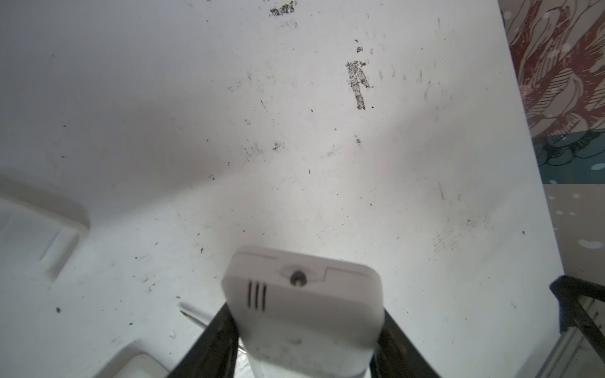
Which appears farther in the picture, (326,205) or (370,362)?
(326,205)

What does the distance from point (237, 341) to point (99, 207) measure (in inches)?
5.21

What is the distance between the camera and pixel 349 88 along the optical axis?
0.21 m

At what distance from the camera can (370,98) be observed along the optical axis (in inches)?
8.66

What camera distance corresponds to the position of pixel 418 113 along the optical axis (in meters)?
0.24

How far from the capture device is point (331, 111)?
0.20 m

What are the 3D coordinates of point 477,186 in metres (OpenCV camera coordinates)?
(0.235, 0.003, 0.283)

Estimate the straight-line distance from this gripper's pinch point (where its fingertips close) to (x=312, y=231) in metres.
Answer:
0.10

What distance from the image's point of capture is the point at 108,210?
0.459ft

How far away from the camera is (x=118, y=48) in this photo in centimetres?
14.3

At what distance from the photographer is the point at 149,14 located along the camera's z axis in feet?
0.49

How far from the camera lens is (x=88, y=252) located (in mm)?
136

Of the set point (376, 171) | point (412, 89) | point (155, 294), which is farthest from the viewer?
point (412, 89)

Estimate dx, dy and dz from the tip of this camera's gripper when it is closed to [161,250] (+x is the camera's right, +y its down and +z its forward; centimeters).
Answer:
(-9.8, -0.7, 5.6)

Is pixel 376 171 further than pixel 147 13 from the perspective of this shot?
Yes

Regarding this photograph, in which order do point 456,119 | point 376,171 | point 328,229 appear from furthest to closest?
point 456,119 > point 376,171 > point 328,229

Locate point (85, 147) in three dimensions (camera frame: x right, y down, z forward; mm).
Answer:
(-138, -22, 136)

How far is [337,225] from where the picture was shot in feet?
0.67

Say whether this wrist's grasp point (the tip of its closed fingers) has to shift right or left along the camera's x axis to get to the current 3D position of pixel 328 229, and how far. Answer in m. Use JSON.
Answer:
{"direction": "right", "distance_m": 0.026}

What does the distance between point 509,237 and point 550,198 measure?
200 mm

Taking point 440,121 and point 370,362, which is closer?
point 370,362

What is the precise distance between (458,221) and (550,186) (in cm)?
29.9

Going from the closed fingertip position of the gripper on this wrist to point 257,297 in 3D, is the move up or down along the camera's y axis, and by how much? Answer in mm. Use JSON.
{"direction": "up", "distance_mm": 18}

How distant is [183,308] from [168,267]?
3.0cm

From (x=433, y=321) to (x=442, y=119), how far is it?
226mm

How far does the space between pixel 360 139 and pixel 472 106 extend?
0.19 metres

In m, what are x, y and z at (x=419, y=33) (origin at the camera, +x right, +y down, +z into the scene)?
(0.138, -0.164, 0.248)
